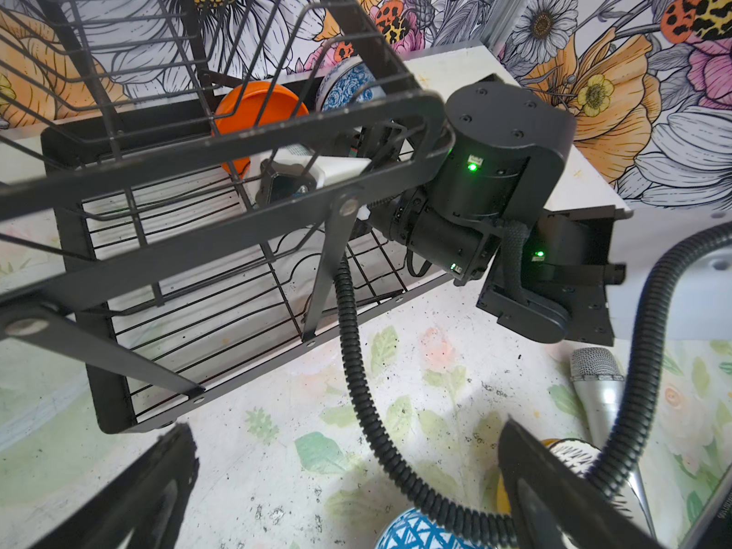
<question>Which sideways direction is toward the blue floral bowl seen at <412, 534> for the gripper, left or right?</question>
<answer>right</answer>
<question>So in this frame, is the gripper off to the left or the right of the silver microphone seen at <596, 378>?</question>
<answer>left</answer>
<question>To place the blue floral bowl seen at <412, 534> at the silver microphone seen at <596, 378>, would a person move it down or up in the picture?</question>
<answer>up</answer>
